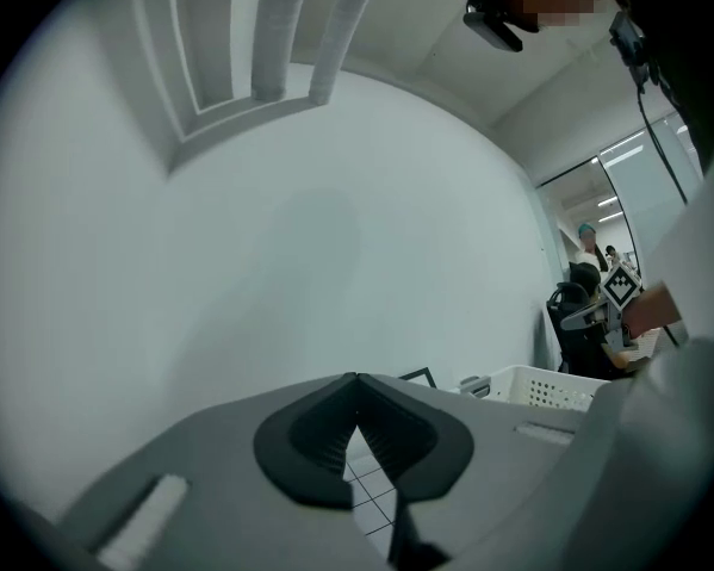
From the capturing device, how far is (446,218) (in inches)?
27.06

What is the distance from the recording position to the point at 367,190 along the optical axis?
573 millimetres

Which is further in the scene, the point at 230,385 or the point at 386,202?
the point at 386,202

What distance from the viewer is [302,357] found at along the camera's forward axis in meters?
0.41

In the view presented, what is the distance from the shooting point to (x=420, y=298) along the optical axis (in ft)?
1.84

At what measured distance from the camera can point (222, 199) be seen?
1.335ft

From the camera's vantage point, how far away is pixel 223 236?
395 mm

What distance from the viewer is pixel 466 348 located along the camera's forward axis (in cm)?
59.5

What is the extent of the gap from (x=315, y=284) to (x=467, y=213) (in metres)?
0.79

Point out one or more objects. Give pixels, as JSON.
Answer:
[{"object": "basket", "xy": [547, 389]}]

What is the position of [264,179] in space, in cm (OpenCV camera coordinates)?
(-27.6, -31.8, 45.8)

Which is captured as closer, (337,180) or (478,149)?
(337,180)

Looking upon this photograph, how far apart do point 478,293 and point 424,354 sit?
380mm

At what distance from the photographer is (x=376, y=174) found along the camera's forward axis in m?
0.60

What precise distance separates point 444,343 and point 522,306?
2.336ft

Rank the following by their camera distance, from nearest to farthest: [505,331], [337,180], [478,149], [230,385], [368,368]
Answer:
[230,385]
[368,368]
[337,180]
[505,331]
[478,149]

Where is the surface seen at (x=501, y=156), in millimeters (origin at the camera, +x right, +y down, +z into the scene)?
(1416, -1274, 1266)

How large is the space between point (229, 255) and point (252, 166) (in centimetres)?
30.0
